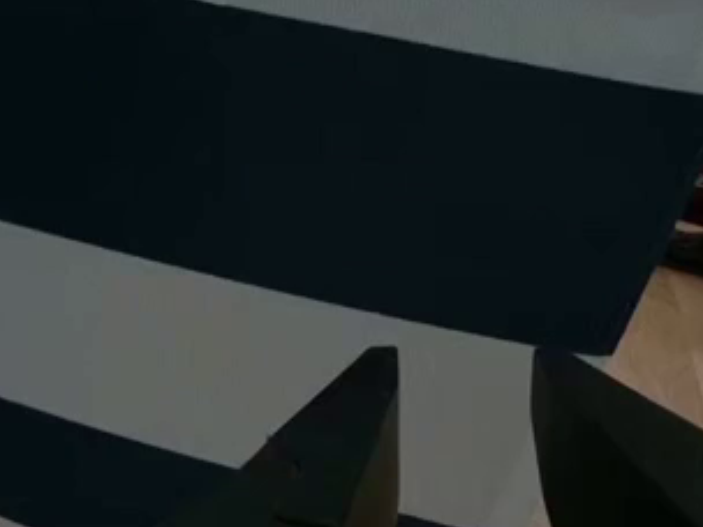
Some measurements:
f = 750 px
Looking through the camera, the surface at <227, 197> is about 18cm away.
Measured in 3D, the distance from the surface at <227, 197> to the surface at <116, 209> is 3cm.
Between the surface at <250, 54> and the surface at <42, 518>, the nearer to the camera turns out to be the surface at <250, 54>.
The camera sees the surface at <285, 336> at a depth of 19cm.
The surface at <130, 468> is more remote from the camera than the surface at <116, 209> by 4cm.
